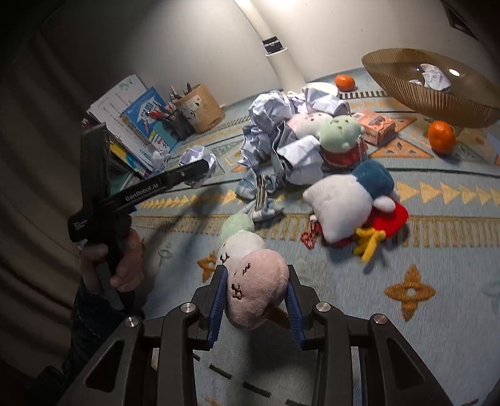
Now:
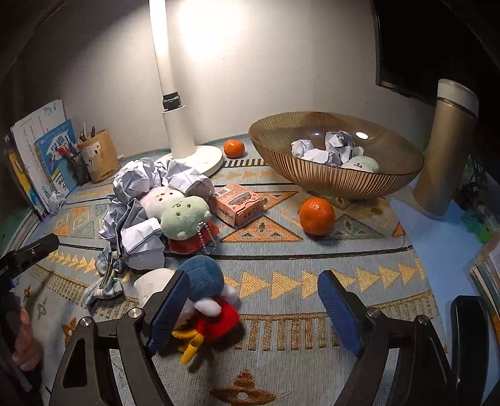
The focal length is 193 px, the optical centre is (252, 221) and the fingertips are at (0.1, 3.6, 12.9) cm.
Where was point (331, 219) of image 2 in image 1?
[453, 141]
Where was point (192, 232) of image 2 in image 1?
[352, 144]
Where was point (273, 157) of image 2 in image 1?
[396, 85]
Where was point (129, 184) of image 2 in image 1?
[272, 111]
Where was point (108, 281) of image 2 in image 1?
[264, 202]
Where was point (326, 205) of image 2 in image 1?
[448, 127]
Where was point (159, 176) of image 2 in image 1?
[294, 105]
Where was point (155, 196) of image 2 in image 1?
[303, 118]
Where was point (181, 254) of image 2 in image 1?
[340, 167]
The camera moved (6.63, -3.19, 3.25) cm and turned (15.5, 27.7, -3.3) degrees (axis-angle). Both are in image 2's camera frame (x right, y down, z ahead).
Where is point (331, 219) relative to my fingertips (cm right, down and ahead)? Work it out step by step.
In image 1: (453, 141)
Lens distortion: too large to triangulate
Depth ≈ 17.7 cm
Right of the camera ≈ 7.7 cm
Down from the camera ≈ -0.2 cm
From the fingertips = (right, down, depth) - fingertips = (7.7, -0.2, 17.7) - (0.1, 3.6, 12.9) = (7.6, -3.8, 4.8) cm
Would closing now pinch that exact spot? no
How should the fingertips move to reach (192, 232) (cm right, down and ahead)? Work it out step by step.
In image 1: (352, 144)
Lens distortion: too large to triangulate
Depth ≈ 16.7 cm
Right of the camera ≈ -5.4 cm
Down from the camera ≈ 1.0 cm
From the fingertips = (right, down, depth) - fingertips = (-5.4, 1.0, 16.7) - (0.1, 3.6, 12.9) = (-5.5, -2.6, 3.8) cm
Would closing now pinch that exact spot? no
